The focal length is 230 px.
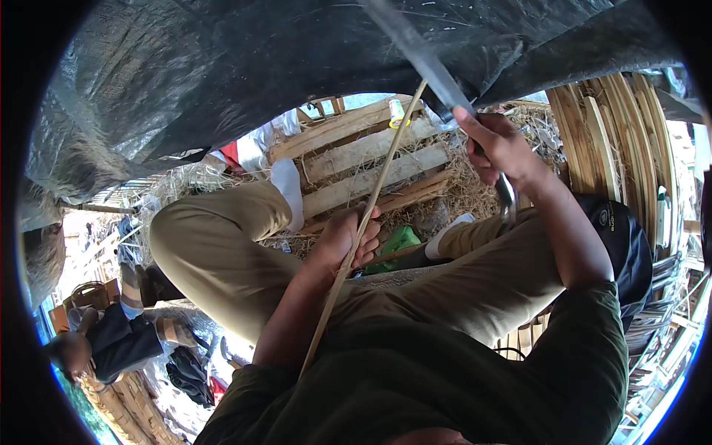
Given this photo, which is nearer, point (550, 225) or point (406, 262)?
point (550, 225)

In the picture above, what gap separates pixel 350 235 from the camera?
12.22 inches

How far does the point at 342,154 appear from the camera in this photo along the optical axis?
0.80 meters

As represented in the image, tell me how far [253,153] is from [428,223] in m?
0.84

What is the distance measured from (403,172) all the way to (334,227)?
0.53m

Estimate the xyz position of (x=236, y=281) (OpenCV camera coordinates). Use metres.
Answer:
(-0.213, 0.095, 0.305)

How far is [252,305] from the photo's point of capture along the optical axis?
325 mm

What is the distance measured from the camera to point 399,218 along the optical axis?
1.09 metres

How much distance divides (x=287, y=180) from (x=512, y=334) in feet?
2.83

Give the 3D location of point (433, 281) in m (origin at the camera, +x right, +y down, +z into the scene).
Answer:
(0.126, 0.123, 0.439)

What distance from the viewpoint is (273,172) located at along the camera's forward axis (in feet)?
2.46

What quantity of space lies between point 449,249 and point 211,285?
0.60 meters

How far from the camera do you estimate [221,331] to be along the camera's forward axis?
0.57m

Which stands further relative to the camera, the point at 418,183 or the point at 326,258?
the point at 418,183

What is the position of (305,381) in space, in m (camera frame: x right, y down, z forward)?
(-0.081, 0.199, 0.221)

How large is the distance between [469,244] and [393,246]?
494 millimetres

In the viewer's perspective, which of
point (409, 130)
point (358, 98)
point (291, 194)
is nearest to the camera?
point (291, 194)

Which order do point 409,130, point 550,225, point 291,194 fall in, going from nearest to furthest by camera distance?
point 550,225 < point 291,194 < point 409,130

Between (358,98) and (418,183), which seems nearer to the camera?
(418,183)

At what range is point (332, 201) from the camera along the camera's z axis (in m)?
0.79

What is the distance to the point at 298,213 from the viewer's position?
72.2 centimetres

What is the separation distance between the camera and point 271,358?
27.8 centimetres

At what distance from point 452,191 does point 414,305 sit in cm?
84.1
